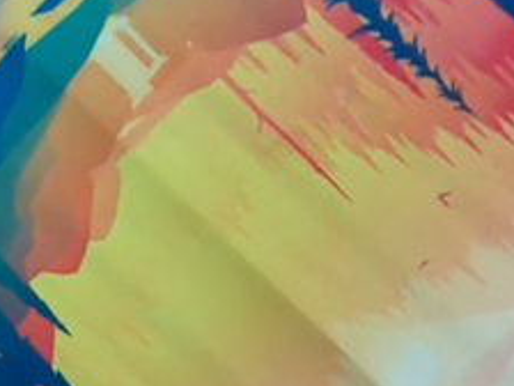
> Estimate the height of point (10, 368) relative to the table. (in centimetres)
0.0 centimetres
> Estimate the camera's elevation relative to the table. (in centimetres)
47.6 centimetres
